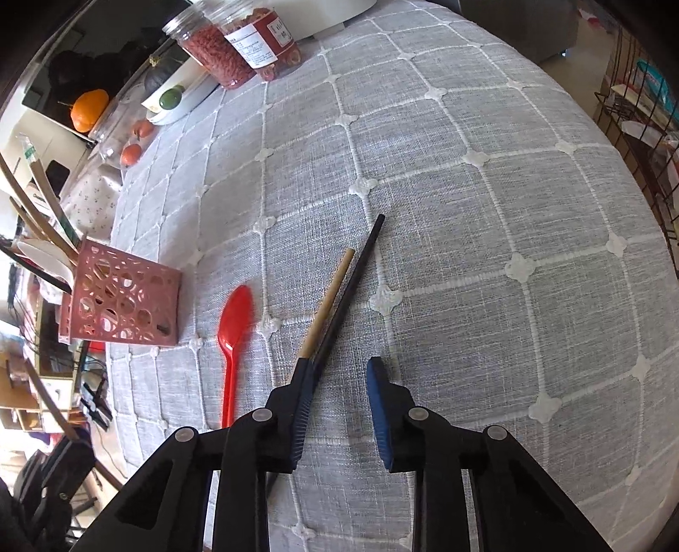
i need the depth for the red spoon @ (232, 327)
Answer: About 16 centimetres.
Is point (361, 364) less than 30 centimetres from the camera? (yes/no)
Answer: Yes.
What's the straight distance from the red spoon @ (232, 327) over to the grey cloth @ (467, 237)?
Answer: About 15 centimetres.
What's the camera's distance to point (219, 176)?
Answer: About 20 centimetres.
Determine whether the grey cloth @ (467, 237) is located at a distance greater than 20 centimetres from the camera. (yes/no)
Answer: No.
camera to point (287, 460) distance pls
Answer: About 7 centimetres.
which one is more distant point (183, 363) or point (278, 512)
Answer: Point (183, 363).
How far is point (411, 114) from where the picture was taken?
Answer: About 14 centimetres.
